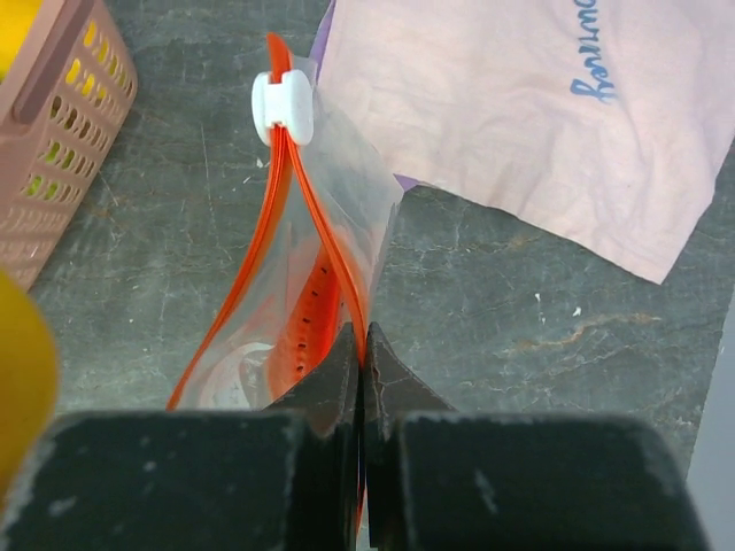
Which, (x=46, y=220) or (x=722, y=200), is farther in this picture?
(x=722, y=200)

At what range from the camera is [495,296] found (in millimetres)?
422

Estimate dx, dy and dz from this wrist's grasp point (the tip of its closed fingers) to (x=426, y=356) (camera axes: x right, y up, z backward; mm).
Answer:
(56, -56, -261)

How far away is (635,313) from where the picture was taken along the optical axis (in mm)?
457

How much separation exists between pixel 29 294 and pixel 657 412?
594mm

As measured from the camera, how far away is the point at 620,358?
1.493 ft

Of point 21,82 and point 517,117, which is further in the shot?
point 517,117

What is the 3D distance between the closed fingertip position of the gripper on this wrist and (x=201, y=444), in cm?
11.7

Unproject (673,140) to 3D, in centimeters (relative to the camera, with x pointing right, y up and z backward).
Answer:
(29.8, 13.3, -43.1)

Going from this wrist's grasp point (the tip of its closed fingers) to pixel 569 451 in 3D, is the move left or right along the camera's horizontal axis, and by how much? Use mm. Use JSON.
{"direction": "right", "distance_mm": 16}

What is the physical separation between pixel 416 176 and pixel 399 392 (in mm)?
318

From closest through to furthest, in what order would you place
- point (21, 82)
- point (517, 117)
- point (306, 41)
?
point (21, 82), point (306, 41), point (517, 117)

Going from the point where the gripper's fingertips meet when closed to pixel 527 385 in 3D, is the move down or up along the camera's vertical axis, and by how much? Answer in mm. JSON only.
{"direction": "down", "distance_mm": 88}

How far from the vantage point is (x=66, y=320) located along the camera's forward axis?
34.7cm

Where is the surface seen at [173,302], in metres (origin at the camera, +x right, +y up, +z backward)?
(-0.157, -0.021, -0.363)

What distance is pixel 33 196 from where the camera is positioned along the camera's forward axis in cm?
25.7

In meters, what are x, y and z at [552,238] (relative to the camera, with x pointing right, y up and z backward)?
(0.179, 0.037, -0.432)

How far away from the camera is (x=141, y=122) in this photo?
35.2 centimetres

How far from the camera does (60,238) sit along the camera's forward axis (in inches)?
13.02

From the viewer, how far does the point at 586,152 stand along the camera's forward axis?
1.373 feet

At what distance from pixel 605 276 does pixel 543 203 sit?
0.342 feet

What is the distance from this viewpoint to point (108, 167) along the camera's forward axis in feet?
1.142

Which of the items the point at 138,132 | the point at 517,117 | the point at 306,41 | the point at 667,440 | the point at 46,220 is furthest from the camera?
the point at 667,440

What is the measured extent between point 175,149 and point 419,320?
0.826 ft

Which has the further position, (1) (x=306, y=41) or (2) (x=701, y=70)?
(2) (x=701, y=70)

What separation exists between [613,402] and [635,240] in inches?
6.54

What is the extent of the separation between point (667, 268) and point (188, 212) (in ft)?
1.505
